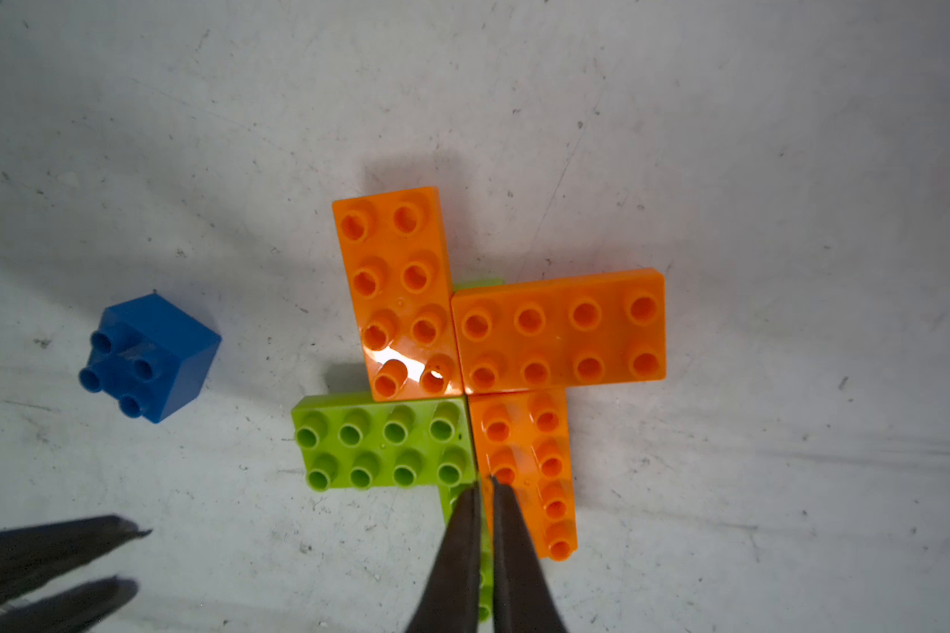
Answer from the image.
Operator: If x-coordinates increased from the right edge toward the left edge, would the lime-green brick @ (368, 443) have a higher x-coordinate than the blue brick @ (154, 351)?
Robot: no
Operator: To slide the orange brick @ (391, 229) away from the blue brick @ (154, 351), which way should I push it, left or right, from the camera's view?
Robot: right
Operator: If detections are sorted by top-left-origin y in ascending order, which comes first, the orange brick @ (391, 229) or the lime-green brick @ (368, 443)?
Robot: the orange brick
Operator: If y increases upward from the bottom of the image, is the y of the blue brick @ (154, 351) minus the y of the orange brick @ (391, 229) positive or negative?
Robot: negative
